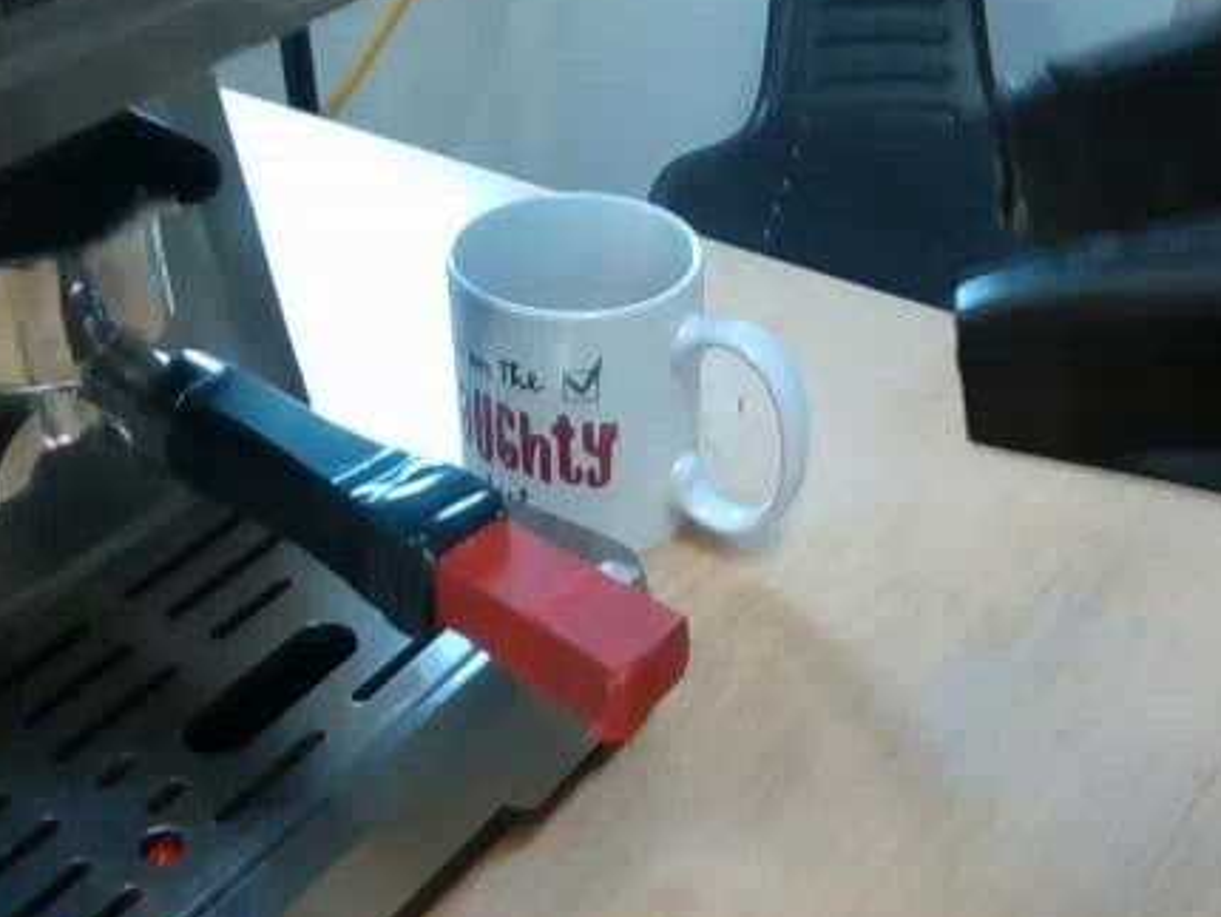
Operator: Suppose an object were set at the exact midpoint of the white mug and the handle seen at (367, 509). Would it show up right of the white mug in the image?
Robot: No
Operator: If the white mug were mistakenly moved to exactly where the handle is, would it shift to the right or left?
Robot: Left
Operator: First claim: the handle is nearer the camera than the white mug. Second claim: the white mug is nearer the camera than the handle. Which is true, the first claim or the second claim?
Robot: The first claim
Operator: If you read the image row by row starting at the top edge, which of the white mug or the handle comes up first?
Robot: The white mug
